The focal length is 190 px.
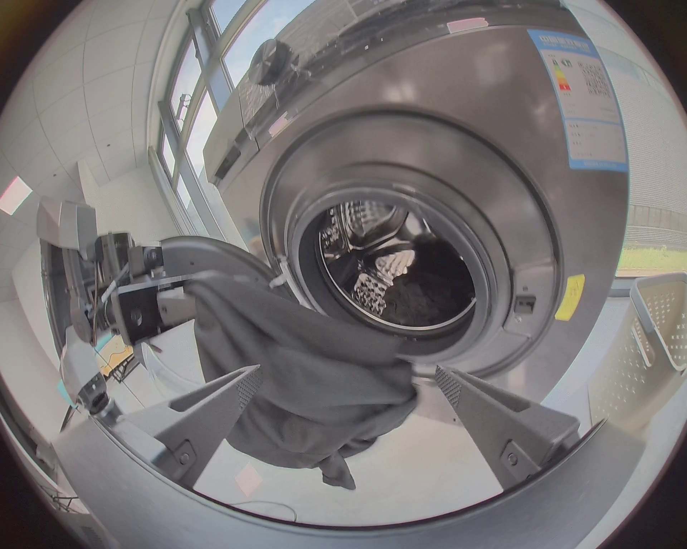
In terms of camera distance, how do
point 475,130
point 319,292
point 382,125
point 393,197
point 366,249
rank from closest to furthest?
1. point 475,130
2. point 382,125
3. point 393,197
4. point 319,292
5. point 366,249

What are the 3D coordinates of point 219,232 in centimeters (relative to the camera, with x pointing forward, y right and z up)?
(215.3, -164.1, 55.5)

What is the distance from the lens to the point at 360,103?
127 mm

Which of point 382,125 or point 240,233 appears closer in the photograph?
point 382,125

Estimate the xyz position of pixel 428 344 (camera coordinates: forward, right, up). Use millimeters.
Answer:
(312, 156, -129)

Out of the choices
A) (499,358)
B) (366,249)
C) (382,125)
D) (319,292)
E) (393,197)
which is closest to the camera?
(382,125)

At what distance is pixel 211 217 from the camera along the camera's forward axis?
6.740 feet

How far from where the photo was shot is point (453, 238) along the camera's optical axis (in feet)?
0.529

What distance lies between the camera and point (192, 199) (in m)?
1.910

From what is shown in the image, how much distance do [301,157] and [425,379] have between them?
1.400 feet

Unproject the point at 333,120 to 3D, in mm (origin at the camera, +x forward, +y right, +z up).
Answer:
(149, -10, 150)

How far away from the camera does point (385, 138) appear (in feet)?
0.463

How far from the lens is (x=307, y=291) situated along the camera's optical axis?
366 millimetres

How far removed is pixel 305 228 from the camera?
26.5cm

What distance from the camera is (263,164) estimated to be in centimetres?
22.8

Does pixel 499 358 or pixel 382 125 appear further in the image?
pixel 499 358

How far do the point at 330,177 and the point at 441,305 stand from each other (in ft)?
1.104

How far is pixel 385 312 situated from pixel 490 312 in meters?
0.263

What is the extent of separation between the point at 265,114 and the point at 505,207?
0.894ft

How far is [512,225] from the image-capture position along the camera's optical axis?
0.124m

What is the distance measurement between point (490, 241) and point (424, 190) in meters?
0.079

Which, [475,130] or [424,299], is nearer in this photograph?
[475,130]

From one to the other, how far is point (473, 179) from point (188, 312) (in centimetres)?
27.0
